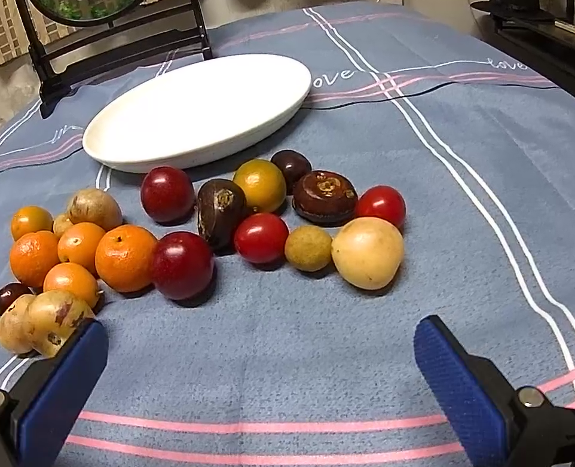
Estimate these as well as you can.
[INFO] distance from camera to the surface at (x=20, y=125): 54.3 centimetres.
[INFO] nearer of the surface at (x=427, y=7) and the surface at (x=150, y=333): The surface at (x=150, y=333).
[INFO] proximity winner the surface at (x=45, y=193) vs the surface at (x=360, y=204): The surface at (x=360, y=204).
[INFO] front-most of the surface at (x=426, y=446), the surface at (x=251, y=183): The surface at (x=426, y=446).
[INFO] dist the surface at (x=427, y=7) to the surface at (x=150, y=333): 144.6 centimetres.
[INFO] range the surface at (x=45, y=193) to the surface at (x=251, y=183): 25.9 centimetres.
[INFO] Euclidean distance the surface at (x=426, y=446) to the surface at (x=360, y=204): 14.1 centimetres.
